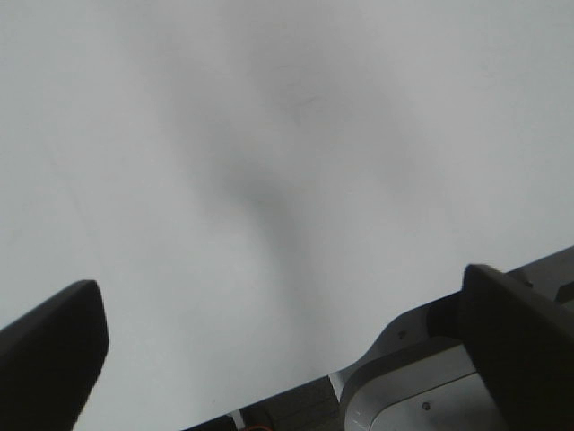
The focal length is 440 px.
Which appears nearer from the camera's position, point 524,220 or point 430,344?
point 524,220

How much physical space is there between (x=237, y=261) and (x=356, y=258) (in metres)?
0.090

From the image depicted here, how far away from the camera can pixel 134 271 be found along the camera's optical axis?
332mm

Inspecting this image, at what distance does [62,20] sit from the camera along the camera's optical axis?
0.314 m

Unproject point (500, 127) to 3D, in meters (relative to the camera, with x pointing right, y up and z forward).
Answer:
(0.160, 0.050, 0.330)

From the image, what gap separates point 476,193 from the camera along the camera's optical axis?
0.335 meters

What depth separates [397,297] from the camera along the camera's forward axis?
13.40 inches

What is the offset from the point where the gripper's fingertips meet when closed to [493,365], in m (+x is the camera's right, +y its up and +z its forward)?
(0.050, -0.009, -0.014)

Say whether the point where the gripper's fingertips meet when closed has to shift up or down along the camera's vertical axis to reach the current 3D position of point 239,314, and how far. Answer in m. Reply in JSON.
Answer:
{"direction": "down", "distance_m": 0.059}

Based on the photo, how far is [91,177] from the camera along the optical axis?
0.325 metres

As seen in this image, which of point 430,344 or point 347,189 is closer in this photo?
point 347,189

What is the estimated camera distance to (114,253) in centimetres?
33.0

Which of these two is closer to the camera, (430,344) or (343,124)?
(343,124)

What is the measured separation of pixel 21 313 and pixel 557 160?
1.363 feet

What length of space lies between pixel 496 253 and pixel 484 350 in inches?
10.04

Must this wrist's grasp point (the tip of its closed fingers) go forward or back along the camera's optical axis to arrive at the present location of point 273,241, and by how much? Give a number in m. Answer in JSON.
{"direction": "forward", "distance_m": 0.212}

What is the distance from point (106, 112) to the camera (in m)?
0.321

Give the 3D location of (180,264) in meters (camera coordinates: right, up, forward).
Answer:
(-0.078, -0.051, 0.333)

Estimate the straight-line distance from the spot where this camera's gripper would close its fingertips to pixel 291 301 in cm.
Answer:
22.2

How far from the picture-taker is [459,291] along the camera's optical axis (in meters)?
0.344

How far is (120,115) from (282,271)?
16.4 cm

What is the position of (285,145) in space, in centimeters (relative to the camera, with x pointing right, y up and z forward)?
(0.0, 3.7, 32.7)

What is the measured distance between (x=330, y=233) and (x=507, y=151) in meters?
0.145

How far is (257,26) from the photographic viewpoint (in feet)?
1.043
